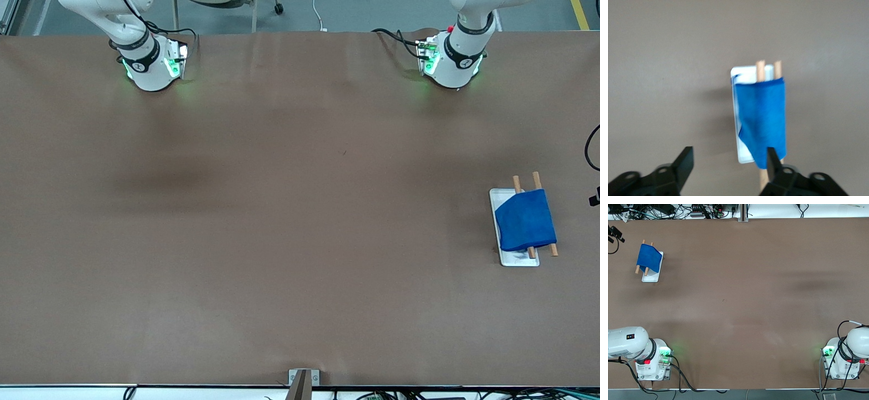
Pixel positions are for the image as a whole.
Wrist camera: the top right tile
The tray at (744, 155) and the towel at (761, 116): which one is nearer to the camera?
The towel
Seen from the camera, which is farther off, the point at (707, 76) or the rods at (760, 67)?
The point at (707, 76)
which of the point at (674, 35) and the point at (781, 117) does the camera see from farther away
The point at (674, 35)
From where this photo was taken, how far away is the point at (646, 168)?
Around 14.8 inches
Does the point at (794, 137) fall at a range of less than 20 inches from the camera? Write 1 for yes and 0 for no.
1
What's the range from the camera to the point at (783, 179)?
Around 4.1 inches
